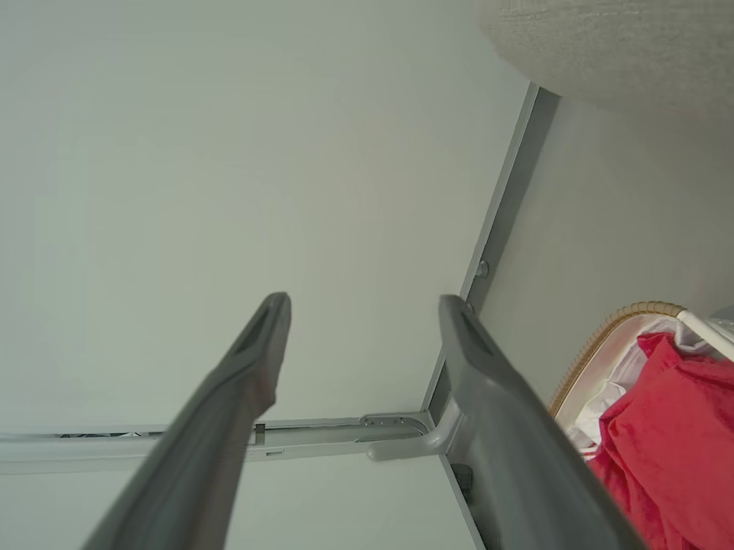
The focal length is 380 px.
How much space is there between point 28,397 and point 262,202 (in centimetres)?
62.2

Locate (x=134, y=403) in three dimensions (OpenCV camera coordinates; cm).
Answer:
(-49.5, 27.5, 76.8)

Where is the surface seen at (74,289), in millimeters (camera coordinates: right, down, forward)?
(-503, 26, 613)

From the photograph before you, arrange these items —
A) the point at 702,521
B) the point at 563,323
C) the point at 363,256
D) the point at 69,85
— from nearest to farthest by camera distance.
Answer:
the point at 702,521
the point at 69,85
the point at 563,323
the point at 363,256

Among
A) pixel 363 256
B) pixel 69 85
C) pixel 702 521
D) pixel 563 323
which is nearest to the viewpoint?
pixel 702 521

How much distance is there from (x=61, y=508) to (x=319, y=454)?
0.464 m

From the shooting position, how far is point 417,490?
0.770 m

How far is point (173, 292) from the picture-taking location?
2.188 feet

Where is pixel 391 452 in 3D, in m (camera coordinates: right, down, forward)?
(0.054, 0.388, 0.819)

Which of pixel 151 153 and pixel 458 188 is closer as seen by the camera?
pixel 151 153

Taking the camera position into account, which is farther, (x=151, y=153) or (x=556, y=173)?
(x=556, y=173)

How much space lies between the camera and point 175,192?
0.585 meters

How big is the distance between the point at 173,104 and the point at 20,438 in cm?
75.3

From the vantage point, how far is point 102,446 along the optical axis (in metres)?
0.711

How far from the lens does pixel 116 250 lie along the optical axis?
0.602m

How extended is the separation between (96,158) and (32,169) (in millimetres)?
91

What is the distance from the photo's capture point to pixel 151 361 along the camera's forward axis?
726 millimetres

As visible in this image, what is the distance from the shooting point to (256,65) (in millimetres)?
530

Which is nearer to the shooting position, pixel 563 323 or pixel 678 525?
pixel 678 525

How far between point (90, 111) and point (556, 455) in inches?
26.09

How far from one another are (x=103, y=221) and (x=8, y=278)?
192 mm

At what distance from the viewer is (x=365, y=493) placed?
74.1 cm

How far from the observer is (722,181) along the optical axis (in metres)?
0.412
